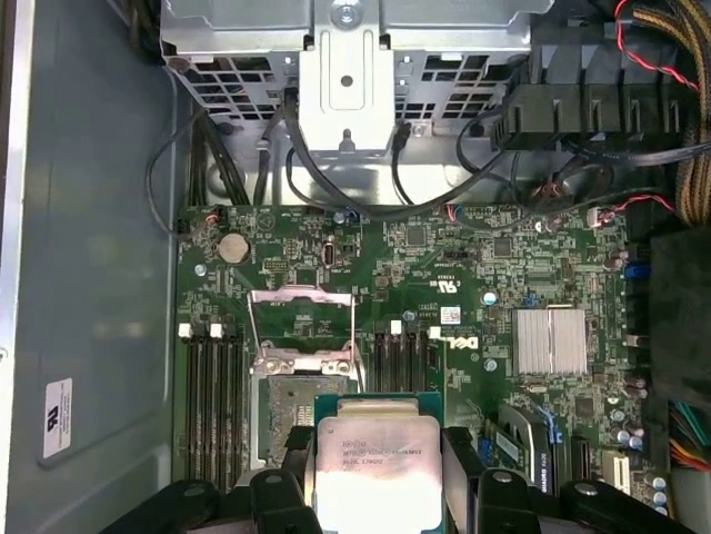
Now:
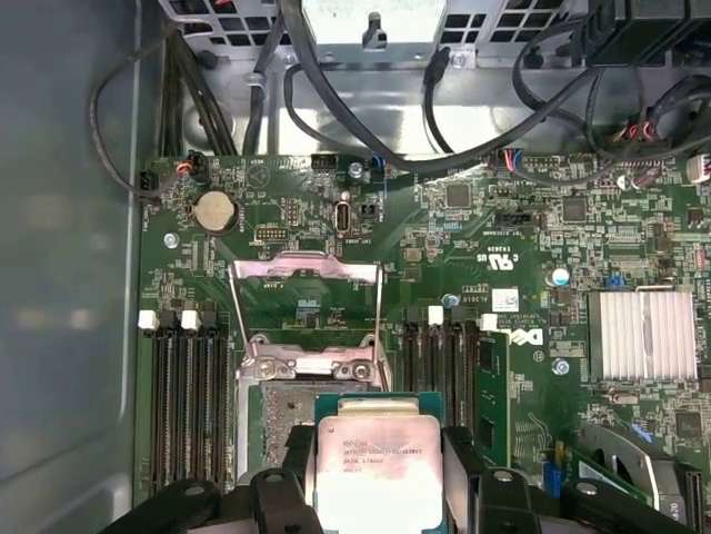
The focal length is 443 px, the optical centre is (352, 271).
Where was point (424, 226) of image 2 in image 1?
[390, 259]
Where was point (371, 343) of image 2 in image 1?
[350, 347]
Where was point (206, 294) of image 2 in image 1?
[226, 310]
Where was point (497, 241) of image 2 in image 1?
[444, 271]
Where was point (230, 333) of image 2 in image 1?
[245, 339]
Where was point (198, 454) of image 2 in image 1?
[221, 430]
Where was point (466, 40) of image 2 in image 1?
[423, 117]
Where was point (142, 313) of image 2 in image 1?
[181, 325]
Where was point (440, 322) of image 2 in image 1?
[400, 332]
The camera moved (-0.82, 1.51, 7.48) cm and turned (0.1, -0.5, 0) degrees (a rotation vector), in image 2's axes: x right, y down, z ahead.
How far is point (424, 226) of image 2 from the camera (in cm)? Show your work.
Match in image 1: (390, 259)
Lens distortion: small
Without the rotation = (390, 259) rotated by (-0.1, 0.5, 0) degrees = (394, 260)
Parallax in y = 260 - 226 = 34 px
Pixels from centre = 260 - 271 = -11 px
Depth = (focal length * move down - pixels from centre * move ahead) / parallax = (443 * 1.51 - (-11) * 7.48) / 34 = (668.93 - (-82.28)) / 34 = 751.21 / 34 = 22.1 cm
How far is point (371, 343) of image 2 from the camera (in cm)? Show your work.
Match in image 1: (350, 347)
Lens distortion: small
Without the rotation = (350, 347) rotated by (-0.1, 0.5, 0) degrees = (354, 348)
Parallax in x = 354 - 371 = -17 px
Pixels from centre = 354 - 352 = 2 px
Depth = (focal length * move right - pixels from centre * move ahead) / parallax = (443 * (-0.82) - 2 * 7.48) / (-17) = (-363.26 - 14.96) / (-17) = -378.22 / (-17) = 22.2 cm
